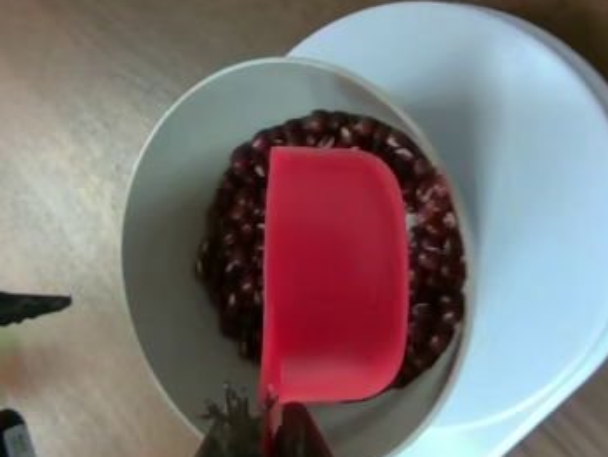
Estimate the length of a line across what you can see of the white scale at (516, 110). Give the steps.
Actual size: about 14.3 cm
Edges: (454, 4), (517, 442)
Size in pixels = sqrt((517 - 454)^2 + (442 - 4)^2) = 443 px
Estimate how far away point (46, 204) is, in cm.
35.9
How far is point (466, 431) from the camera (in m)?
0.194
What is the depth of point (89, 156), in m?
0.333
